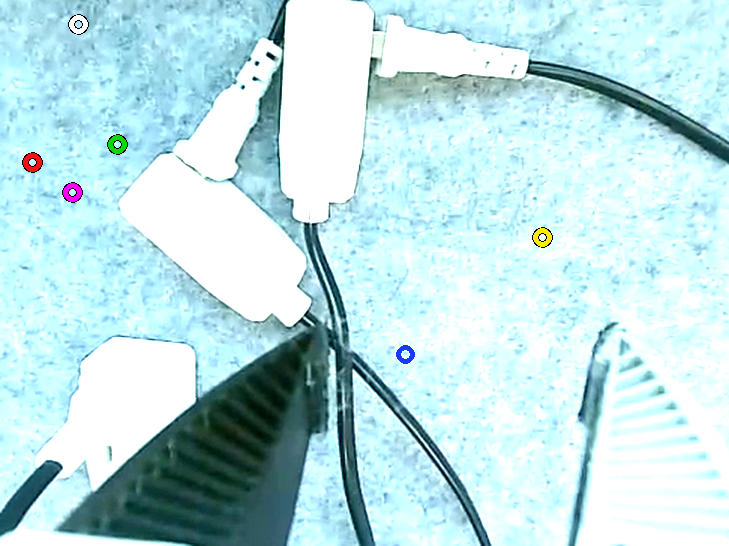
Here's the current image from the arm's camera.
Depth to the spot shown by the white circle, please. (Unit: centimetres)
18.7
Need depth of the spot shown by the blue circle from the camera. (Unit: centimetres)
20.6
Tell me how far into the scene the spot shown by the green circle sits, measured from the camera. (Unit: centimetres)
19.6
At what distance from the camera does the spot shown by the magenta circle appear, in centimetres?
20.1
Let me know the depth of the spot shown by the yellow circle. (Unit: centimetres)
19.3
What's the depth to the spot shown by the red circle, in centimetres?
20.0
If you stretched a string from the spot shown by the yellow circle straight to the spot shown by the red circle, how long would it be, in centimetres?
15.0
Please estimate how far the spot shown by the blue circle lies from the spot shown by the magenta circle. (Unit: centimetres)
11.0
